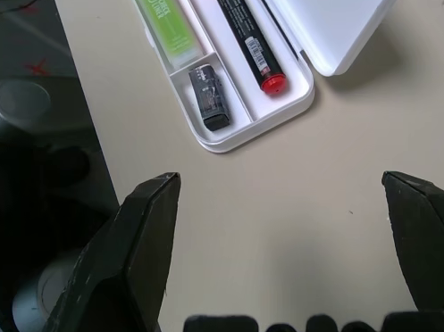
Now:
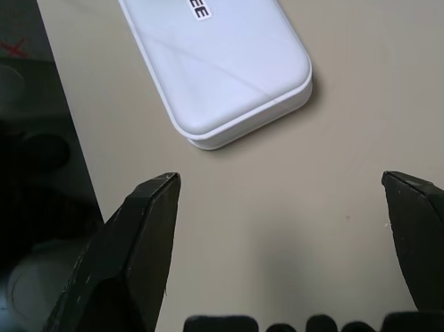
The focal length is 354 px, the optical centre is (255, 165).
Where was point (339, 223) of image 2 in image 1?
[343, 218]
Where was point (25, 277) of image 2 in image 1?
[52, 279]
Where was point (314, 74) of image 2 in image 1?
[316, 81]
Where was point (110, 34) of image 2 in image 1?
[128, 50]
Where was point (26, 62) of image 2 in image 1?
[51, 79]
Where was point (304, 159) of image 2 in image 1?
[308, 159]
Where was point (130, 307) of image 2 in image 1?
on the gripper
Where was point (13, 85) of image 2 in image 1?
[40, 101]
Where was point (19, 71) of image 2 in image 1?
[44, 88]
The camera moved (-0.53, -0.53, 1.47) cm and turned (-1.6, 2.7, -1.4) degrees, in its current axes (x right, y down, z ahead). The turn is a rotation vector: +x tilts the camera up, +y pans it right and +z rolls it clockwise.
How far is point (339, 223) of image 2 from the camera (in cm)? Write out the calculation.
In image 1: (343, 218)
Lens distortion: small
With the camera's turn undone = (343, 218) rotated by (1.6, -2.7, 1.4) degrees = (324, 209)
Disparity in x = 324 − 339 = -15 px
Pixels from centre = 324 − 255 = 69 px
Depth = (focal length × move right − pixels from centre × move ahead) ÷ disparity = (354 × (-0.53) − 69 × 1.47) ÷ (-15) = (-187.62 − 101.43) ÷ (-15) = -289.05 ÷ (-15) = 19.3 cm
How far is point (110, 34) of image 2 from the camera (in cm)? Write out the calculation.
In image 1: (128, 50)
Lens distortion: small
With the camera's turn undone = (128, 50) rotated by (1.6, -2.7, 1.4) degrees = (111, 33)
Disparity in x = 111 − 110 = 1 px, too small to triangulate
Estimated depth ≈ 24.1 cm
